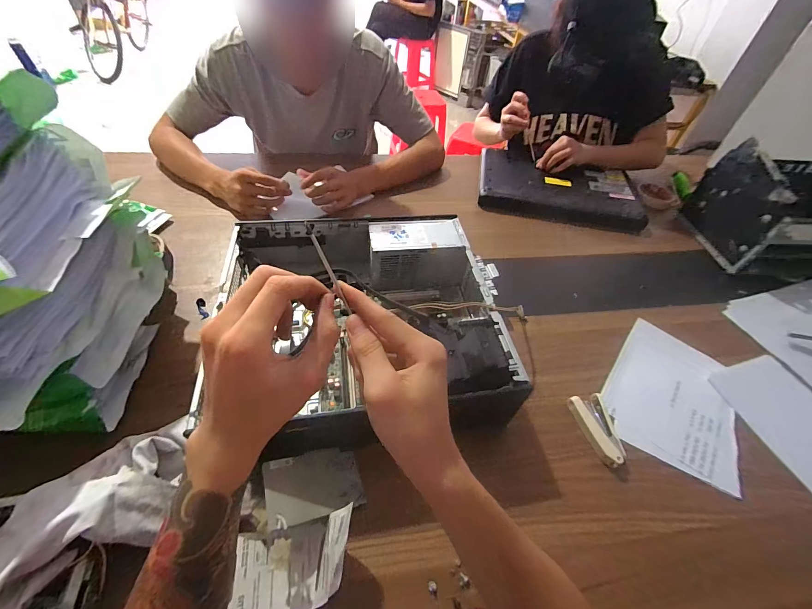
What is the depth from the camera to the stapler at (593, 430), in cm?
46.4
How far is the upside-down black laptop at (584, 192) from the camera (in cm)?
82.5
